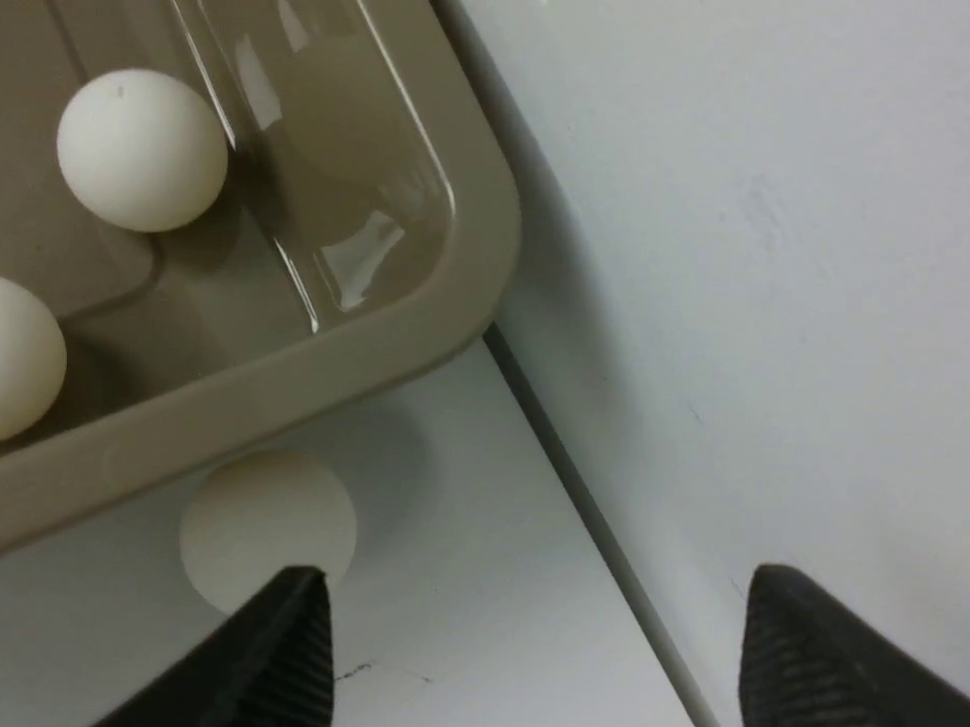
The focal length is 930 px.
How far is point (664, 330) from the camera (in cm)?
17.8
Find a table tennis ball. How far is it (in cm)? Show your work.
Position in the image: (143, 146)
Endpoints: (107, 220), (177, 80)
Size in pixels = √((177 - 107)² + (220 - 80)²) = 157 px
True size ≈ 3.8 cm
Distance from the camera = focal length × true size / size in pixels = 930 × 3.8 / 157 = 22.5 cm
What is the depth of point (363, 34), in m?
0.180
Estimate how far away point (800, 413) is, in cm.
15.3
